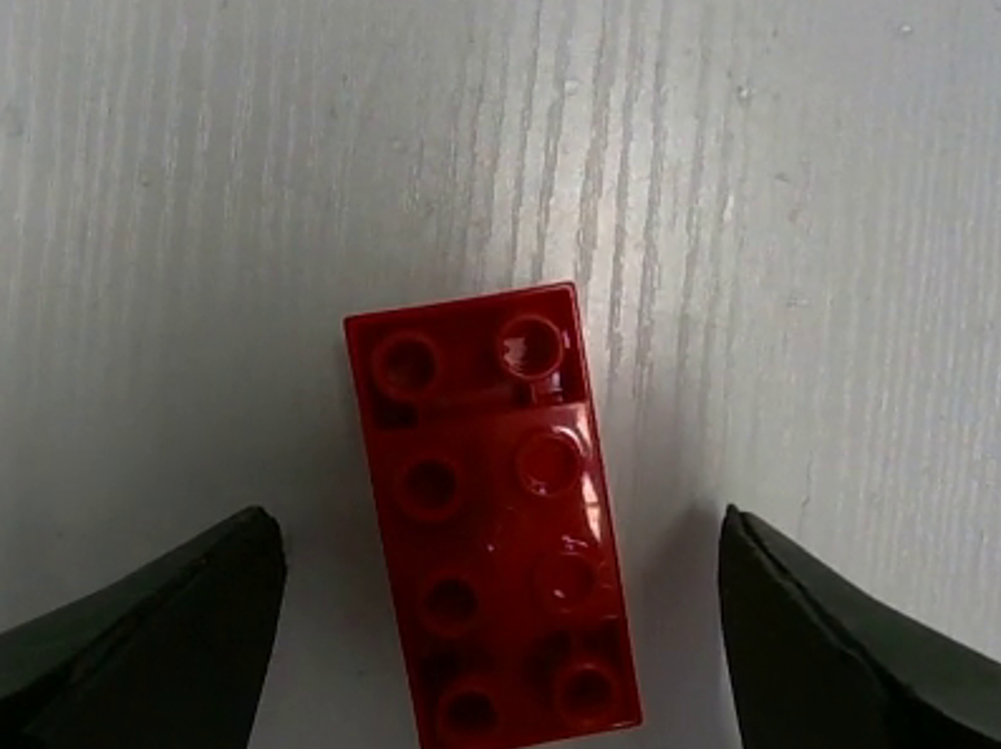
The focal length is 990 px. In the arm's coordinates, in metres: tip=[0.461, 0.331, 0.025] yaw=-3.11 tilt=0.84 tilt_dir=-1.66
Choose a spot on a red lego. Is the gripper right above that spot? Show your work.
Red lego: pixel (470, 384)
Where the gripper would land: (498, 533)
Error right in the image ≈ -0.005 m
Error up in the image ≈ 0.023 m
Image right, in the arm's axes = (cos(yaw), sin(yaw)) = (cos(-3.11), sin(-3.11)) = (-1.000, -0.032)
Image up, in the arm's axes = (-sin(yaw), cos(yaw)) = (0.032, -1.000)
Move = error right × image right + error up × image up = -0.005 × (-1.000, -0.032) + 0.023 × (0.032, -1.000) = (0.006, -0.023) m
Target = tip + move = (0.461, 0.331) + (0.006, -0.023) = (0.467, 0.308) m
Distance to move = √(0.006² + (-0.023)²) = 0.024 m
Lined up (within 0.02 m)? 0.024 ≥ 0.02, so no
